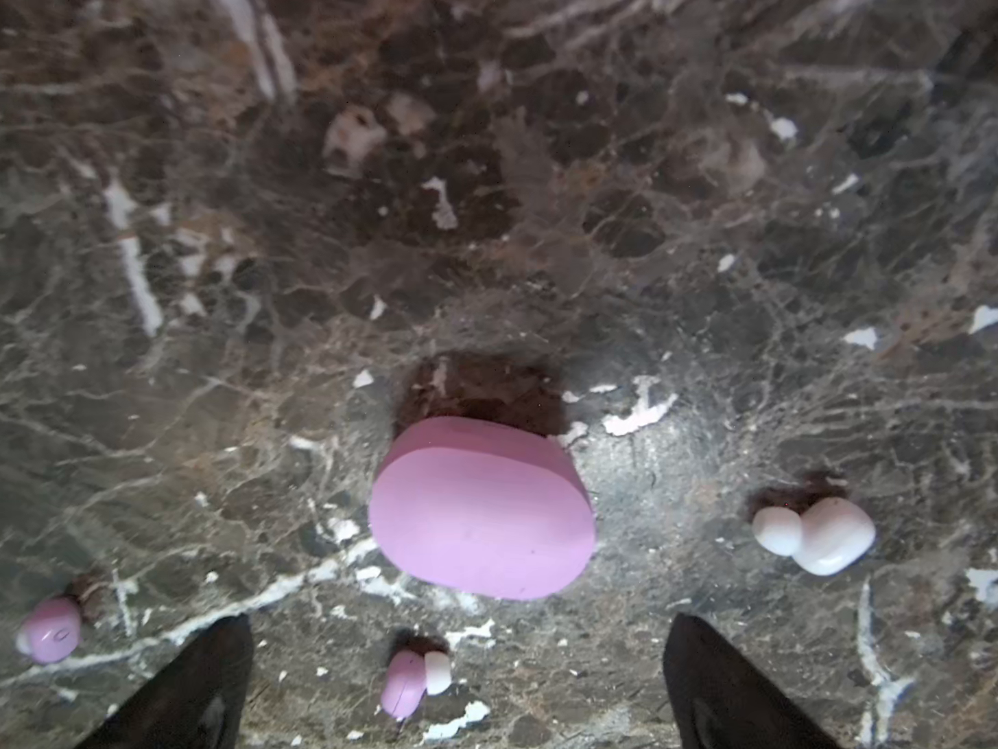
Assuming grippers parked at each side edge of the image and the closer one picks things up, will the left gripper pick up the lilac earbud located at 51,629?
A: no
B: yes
B
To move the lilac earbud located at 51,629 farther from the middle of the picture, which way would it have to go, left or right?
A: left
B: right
A
